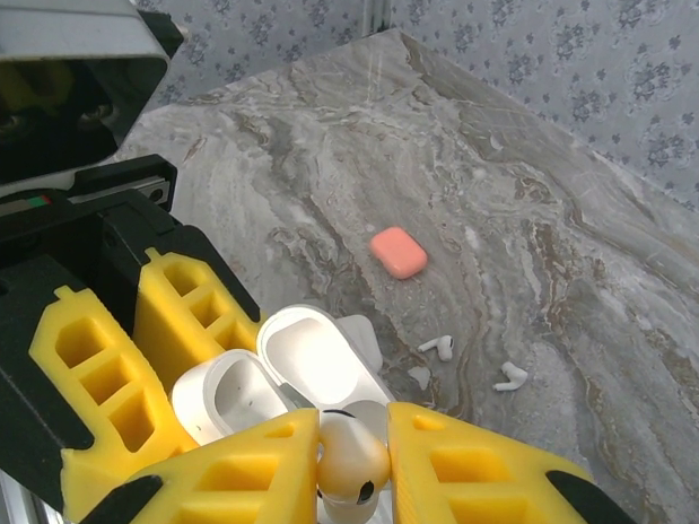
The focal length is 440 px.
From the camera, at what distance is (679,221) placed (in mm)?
520

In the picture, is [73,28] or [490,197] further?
[490,197]

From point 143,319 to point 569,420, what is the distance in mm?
366

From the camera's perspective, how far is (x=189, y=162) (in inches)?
22.07

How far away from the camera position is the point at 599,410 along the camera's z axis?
0.380 m

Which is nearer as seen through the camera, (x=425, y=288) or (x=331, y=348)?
(x=331, y=348)

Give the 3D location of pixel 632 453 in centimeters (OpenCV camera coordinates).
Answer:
(23.2, 15.7, 35.9)

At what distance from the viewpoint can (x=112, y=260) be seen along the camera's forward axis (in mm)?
132

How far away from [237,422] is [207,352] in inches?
0.98

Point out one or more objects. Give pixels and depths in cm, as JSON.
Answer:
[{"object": "marble table", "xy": [573, 271], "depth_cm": 47.1}, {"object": "orange-red case", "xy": [396, 254], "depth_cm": 45.3}, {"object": "white case", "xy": [366, 335], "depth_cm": 39.4}, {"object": "white earbud", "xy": [352, 451], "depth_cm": 8.6}]

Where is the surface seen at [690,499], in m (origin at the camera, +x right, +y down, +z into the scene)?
(0.263, 0.183, 0.339)

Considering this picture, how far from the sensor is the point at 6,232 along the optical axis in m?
0.109

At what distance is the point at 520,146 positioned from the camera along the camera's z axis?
59.9cm

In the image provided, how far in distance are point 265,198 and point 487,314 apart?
11.11 inches

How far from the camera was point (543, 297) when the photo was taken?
44.9 cm

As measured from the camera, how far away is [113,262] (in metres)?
0.132

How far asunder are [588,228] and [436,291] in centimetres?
21.1

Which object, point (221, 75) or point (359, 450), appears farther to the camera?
point (221, 75)
